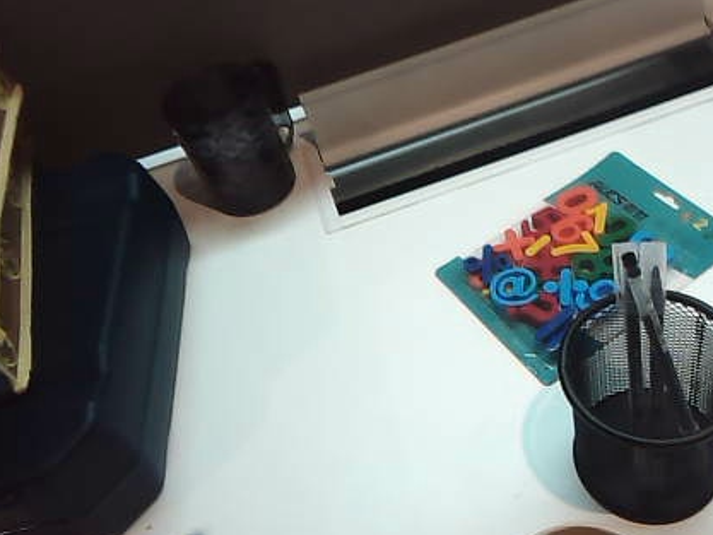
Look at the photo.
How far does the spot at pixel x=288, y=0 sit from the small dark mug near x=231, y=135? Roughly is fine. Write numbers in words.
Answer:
Five inches
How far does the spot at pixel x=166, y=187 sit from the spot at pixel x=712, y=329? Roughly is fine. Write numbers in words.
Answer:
Nineteen inches
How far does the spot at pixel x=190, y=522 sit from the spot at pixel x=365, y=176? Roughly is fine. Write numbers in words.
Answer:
Twelve inches
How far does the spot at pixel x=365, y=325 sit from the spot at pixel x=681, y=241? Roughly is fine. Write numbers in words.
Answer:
Nine inches
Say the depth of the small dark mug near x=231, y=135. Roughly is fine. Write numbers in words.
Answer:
Twenty-four inches
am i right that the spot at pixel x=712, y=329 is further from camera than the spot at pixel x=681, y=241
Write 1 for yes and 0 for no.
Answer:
0
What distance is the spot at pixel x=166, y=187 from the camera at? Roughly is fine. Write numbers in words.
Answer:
Twenty-eight inches
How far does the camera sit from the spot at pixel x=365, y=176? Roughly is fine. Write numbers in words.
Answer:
Twenty-six inches
